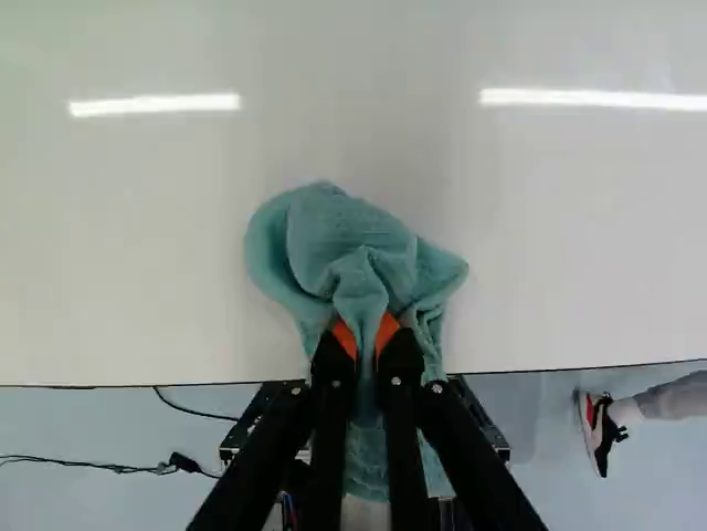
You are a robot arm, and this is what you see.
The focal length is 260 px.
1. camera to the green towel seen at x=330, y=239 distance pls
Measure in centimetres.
~17.7 centimeters.
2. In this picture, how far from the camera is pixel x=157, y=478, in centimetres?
~114.6 centimeters.
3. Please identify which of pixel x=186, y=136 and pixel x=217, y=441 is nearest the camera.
Pixel x=186, y=136.
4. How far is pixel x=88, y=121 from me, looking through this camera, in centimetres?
~19.4 centimeters.
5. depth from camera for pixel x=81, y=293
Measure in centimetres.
~21.4 centimeters.
